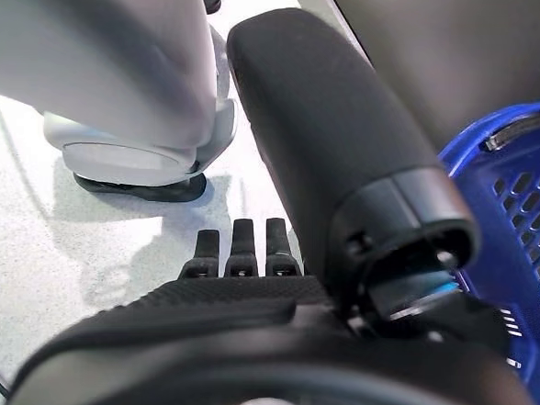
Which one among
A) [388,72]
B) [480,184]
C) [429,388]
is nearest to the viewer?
[429,388]

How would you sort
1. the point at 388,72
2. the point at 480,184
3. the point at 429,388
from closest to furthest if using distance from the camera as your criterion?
the point at 429,388 < the point at 480,184 < the point at 388,72

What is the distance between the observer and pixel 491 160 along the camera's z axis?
1.125 ft

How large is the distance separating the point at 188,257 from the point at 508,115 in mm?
427

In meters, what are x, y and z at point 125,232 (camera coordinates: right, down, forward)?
(-0.223, 0.046, 0.434)

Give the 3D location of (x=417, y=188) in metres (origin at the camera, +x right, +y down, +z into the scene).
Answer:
(0.025, -0.002, 0.048)

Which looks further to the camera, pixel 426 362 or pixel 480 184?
pixel 480 184

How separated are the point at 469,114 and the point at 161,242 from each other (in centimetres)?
51.4

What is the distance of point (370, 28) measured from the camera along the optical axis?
51.4 centimetres

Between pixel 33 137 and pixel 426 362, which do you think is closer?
pixel 426 362

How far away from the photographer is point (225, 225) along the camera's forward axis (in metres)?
0.47

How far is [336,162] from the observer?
5.2cm

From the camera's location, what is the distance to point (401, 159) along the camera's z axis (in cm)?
5.0

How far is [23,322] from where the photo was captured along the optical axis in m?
0.40

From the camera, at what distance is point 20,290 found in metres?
0.40

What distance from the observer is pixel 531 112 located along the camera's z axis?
23.4 cm

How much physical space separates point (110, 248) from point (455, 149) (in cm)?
45.2

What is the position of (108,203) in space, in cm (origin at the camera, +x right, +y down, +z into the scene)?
(-24.7, 0.1, 43.1)

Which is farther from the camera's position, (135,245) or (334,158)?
(135,245)

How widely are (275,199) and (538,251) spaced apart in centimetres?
37.6

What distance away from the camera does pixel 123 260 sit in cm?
43.1

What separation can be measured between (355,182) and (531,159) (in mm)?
387
